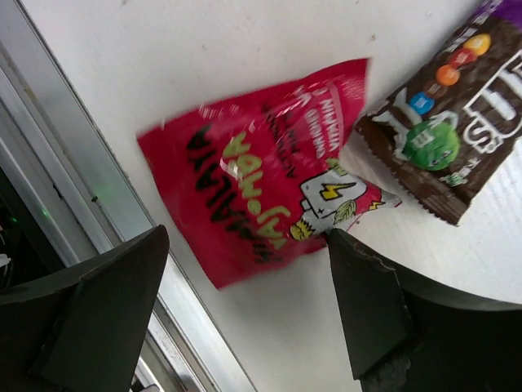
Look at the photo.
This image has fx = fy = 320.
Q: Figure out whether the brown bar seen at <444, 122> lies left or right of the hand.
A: That's right.
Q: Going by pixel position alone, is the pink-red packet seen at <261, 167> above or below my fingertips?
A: In the camera image, the pink-red packet seen at <261, 167> is above the fingertips.
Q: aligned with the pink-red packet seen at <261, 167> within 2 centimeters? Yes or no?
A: No
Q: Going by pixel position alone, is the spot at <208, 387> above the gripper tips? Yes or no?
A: No.
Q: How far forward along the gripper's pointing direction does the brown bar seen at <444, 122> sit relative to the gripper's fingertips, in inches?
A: Close to 0.9 inches.
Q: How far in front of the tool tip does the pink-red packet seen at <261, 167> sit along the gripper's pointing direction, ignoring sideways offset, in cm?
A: Around 1.1 centimeters forward.
